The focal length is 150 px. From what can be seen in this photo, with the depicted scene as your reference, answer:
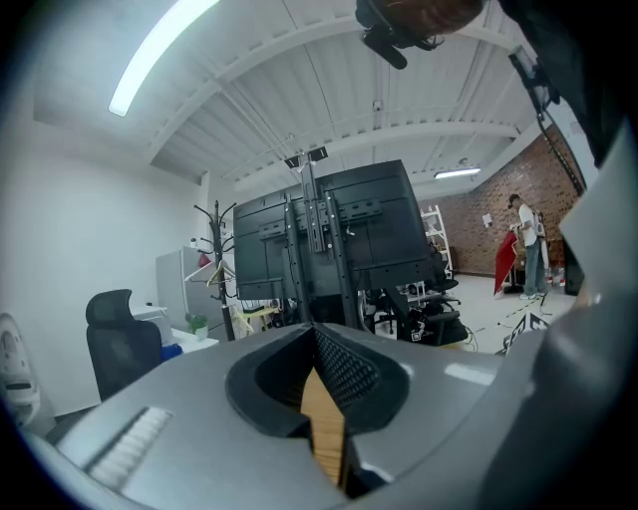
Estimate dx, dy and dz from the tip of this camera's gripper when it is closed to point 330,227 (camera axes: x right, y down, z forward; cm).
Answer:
(6.0, -16.5, 53.6)

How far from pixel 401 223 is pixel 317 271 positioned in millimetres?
469

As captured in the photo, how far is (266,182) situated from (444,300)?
134.11 inches

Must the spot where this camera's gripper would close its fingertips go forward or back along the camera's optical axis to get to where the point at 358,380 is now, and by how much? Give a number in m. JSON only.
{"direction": "back", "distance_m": 0.046}

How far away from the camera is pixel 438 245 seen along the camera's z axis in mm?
2634

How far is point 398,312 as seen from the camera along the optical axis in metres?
1.002

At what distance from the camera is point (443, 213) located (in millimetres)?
3227

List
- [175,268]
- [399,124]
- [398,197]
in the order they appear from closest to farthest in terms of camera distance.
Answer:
1. [398,197]
2. [175,268]
3. [399,124]

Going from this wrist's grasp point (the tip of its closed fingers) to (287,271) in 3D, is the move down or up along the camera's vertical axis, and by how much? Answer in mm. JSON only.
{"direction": "down", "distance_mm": 42}

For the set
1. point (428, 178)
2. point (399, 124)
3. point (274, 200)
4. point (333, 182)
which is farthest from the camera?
point (428, 178)

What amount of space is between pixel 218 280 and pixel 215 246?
225mm

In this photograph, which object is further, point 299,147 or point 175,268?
point 299,147

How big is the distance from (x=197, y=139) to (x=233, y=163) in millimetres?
658

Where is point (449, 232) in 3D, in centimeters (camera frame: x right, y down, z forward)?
(360.2, -55.1, 321.5)

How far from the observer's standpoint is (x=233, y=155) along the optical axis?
69.23 inches

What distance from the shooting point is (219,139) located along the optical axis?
4.642ft

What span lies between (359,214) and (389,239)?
0.619ft

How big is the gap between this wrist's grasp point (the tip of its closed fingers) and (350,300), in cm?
51.2

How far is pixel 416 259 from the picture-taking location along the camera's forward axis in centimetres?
61.2

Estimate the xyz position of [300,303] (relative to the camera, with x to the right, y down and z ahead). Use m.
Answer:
(-0.062, 0.221, 0.635)

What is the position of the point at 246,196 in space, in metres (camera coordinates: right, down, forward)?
(-1.266, -1.053, 2.562)

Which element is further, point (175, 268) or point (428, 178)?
point (428, 178)

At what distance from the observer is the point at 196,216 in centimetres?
180.9

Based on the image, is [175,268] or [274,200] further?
[175,268]

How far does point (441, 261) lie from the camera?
2.185 metres

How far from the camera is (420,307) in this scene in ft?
3.585

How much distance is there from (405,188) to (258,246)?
2.856 ft
